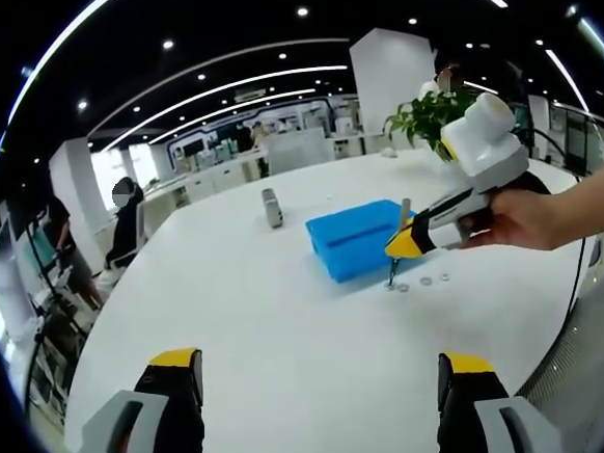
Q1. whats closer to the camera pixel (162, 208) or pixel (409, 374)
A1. pixel (409, 374)

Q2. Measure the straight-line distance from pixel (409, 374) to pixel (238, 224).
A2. roughly 544 mm

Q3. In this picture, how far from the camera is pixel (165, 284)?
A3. roughly 412 mm

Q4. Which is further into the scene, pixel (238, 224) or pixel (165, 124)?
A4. pixel (165, 124)

